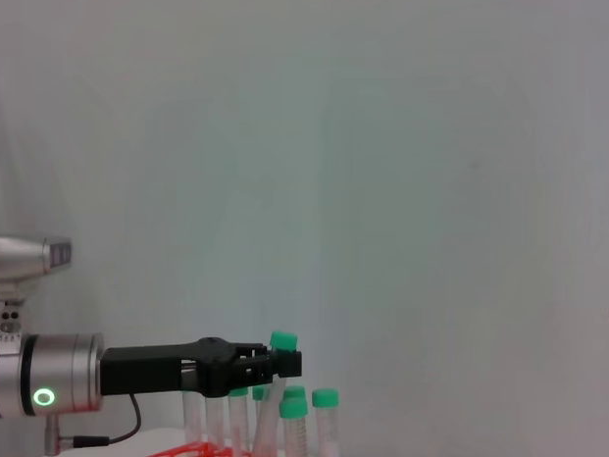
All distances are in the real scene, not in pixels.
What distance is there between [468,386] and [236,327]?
32.3 cm

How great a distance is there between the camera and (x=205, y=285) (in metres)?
0.83

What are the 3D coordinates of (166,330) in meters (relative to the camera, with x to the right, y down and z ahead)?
(-0.204, 0.150, 0.881)

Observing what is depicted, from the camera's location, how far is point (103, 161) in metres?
0.97

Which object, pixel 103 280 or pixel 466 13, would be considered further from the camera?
pixel 103 280

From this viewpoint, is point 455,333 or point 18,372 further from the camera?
point 455,333

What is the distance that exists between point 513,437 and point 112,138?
71.9 cm

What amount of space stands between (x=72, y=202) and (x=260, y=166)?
43.1 cm

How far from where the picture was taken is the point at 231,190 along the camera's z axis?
2.600ft

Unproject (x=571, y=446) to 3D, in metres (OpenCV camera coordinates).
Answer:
(0.239, 0.196, 0.535)

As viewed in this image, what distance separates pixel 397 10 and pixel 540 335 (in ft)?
1.18

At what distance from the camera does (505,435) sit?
57.3cm

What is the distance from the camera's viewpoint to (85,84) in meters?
0.99

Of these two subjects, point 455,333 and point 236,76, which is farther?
point 236,76

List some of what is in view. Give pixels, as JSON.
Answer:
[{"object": "test tube", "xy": [280, 342]}]

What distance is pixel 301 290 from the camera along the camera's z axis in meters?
0.72

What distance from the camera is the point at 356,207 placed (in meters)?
0.67

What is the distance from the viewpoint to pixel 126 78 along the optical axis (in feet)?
3.02
